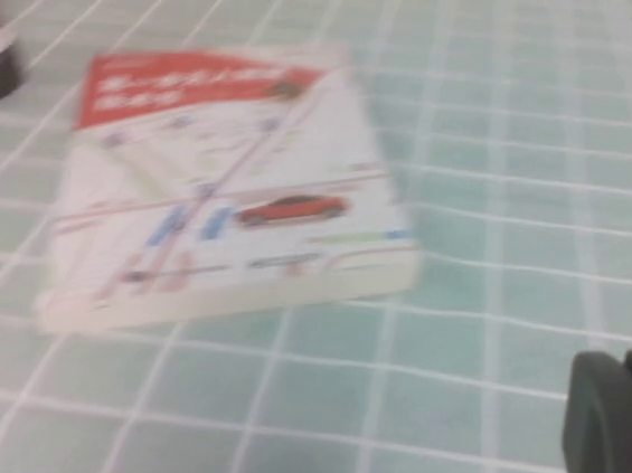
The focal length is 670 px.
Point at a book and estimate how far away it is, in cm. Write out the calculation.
Pixel: (227, 187)
Edges: (58, 197), (382, 159)
Span in the image = √((382 - 58)² + (197 - 159)²) = 326 px
Real span ≈ 17.5 cm
Depth = focal length × real span / span in the image = 670 × 17.5 / 326 = 36.0 cm
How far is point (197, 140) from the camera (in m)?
0.397
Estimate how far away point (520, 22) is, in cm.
57.3
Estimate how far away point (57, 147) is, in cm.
41.8
